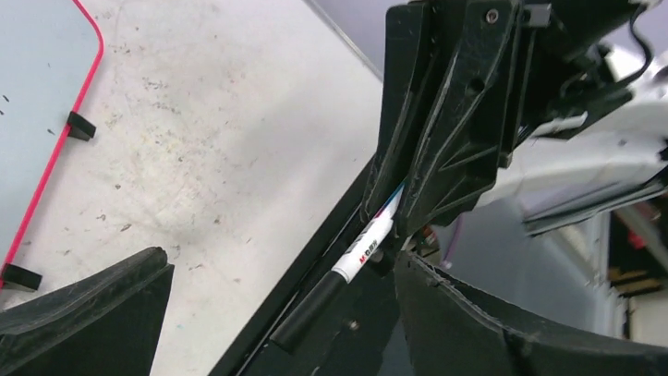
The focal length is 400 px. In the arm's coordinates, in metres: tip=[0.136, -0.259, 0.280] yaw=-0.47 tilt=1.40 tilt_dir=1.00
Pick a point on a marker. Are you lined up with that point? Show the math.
Marker: at (288, 334)
Spot straight below the gripper: (139, 350)
Offset right in the picture ≈ 0.010 m
Offset up in the picture ≈ -0.025 m (measured in the arm's xy plane; from this camera angle, the point appears above the landing spot)
Picture right, in the arm's axes = (cos(yaw), sin(yaw)) = (cos(-0.47), sin(-0.47)) = (0.892, -0.453)
Picture up, in the arm's axes = (-sin(yaw), cos(yaw)) = (0.453, 0.892)
Move = offset right × picture right + offset up × picture up = 0.010 × (0.892, -0.453) + (-0.025) × (0.453, 0.892) = (-0.002, -0.027) m
Target = tip + move = (0.136, -0.259) + (-0.002, -0.027) = (0.134, -0.286) m
Length of the move = √((-0.002)² + (-0.027)²) = 0.027 m
Lined up (within 0.02 m)? 0.027 ≥ 0.02, so no
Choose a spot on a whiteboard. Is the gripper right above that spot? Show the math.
Whiteboard: at (3, 44)
Spot straight below the gripper: (139, 350)
Offset right in the picture ≈ -0.162 m
Offset up in the picture ≈ 0.211 m
Picture right, in the arm's axes = (cos(yaw), sin(yaw)) = (cos(-0.47), sin(-0.47)) = (0.892, -0.453)
Picture up, in the arm's axes = (-sin(yaw), cos(yaw)) = (0.453, 0.892)
Move = offset right × picture right + offset up × picture up = -0.162 × (0.892, -0.453) + 0.211 × (0.453, 0.892) = (-0.049, 0.262) m
Target = tip + move = (0.136, -0.259) + (-0.049, 0.262) = (0.087, 0.003) m
Length of the move = √((-0.049)² + 0.262²) = 0.267 m
Lined up (within 0.02 m)? 0.267 ≥ 0.02, so no
